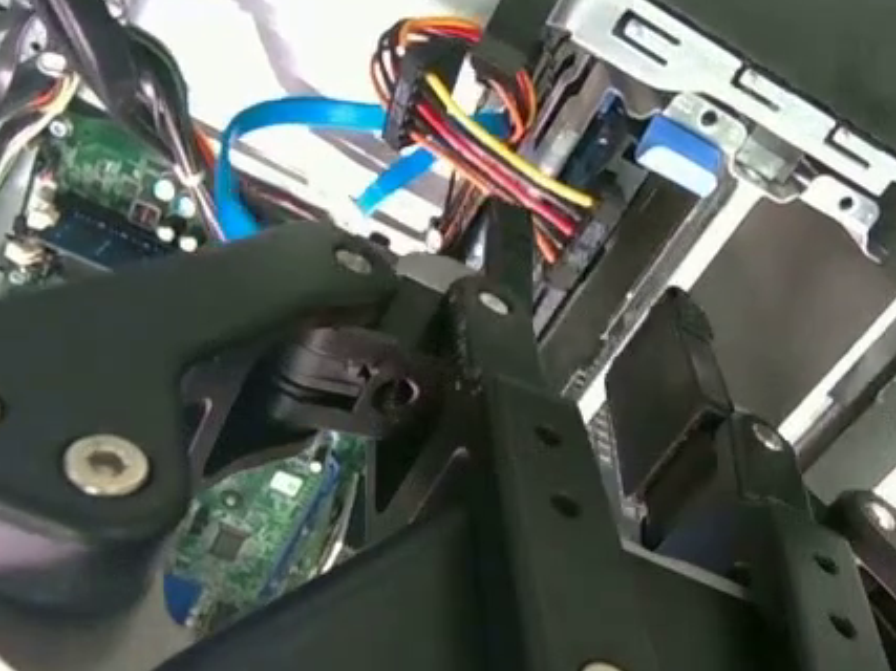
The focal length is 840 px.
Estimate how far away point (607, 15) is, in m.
0.15
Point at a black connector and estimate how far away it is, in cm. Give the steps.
Pixel: (437, 57)
Endpoints: (390, 145), (443, 40)
Size in pixels = √((443 − 390)² + (145 − 40)²) = 118 px
Real size ≈ 2.5 cm
Depth = focal length × real size ÷ size in pixels = 840 × 2.5 ÷ 118 = 17.8 cm
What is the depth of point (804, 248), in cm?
26.1
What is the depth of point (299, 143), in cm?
33.3
